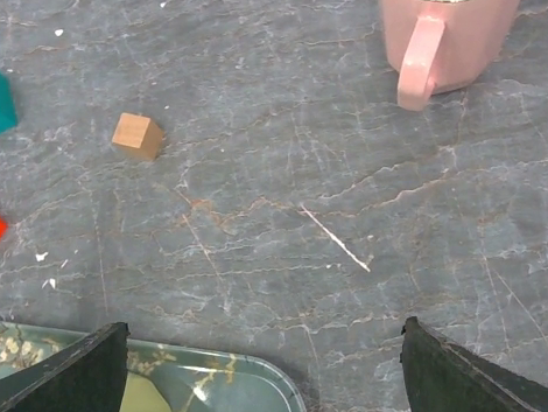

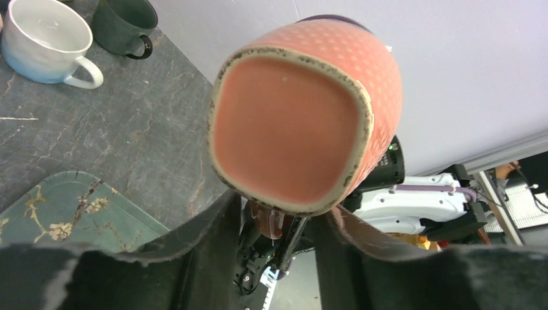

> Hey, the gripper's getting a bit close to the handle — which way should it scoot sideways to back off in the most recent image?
right
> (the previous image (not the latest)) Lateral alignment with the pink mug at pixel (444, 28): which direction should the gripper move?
right
